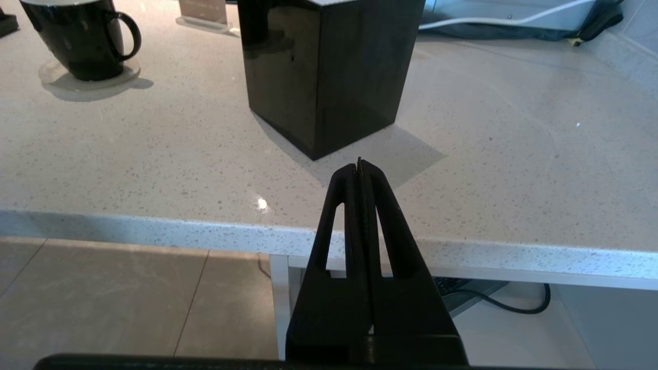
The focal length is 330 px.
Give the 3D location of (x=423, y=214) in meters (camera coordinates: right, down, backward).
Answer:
(0.085, 0.025, -0.313)

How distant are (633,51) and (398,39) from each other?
1.823ft

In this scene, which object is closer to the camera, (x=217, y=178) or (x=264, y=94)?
(x=217, y=178)

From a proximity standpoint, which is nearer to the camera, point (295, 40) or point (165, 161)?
point (295, 40)

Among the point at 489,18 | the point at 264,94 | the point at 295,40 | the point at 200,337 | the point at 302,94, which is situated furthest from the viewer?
the point at 200,337

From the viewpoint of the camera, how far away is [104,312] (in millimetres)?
1030

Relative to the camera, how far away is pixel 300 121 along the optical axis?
0.33 m

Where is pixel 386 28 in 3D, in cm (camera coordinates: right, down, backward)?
(4.9, -14.3, -29.8)

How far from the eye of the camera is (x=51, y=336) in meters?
0.98

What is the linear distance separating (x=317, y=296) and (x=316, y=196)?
243 mm

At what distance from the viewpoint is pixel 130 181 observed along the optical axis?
1.024ft

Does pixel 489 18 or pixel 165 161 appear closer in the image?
pixel 165 161

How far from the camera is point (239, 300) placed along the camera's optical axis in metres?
1.09

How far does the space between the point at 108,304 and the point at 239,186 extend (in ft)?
3.37

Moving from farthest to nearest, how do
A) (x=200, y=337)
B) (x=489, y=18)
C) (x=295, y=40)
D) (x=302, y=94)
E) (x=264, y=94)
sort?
1. (x=200, y=337)
2. (x=489, y=18)
3. (x=264, y=94)
4. (x=302, y=94)
5. (x=295, y=40)

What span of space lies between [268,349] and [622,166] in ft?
3.13

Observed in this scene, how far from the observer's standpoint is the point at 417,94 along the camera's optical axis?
0.47 metres

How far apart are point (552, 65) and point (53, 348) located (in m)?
1.44

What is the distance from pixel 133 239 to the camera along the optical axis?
297 millimetres

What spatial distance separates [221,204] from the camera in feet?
0.99

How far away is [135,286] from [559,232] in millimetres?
1196

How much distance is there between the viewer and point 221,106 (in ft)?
1.35

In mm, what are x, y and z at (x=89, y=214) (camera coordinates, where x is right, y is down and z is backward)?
(-208, 23, -282)
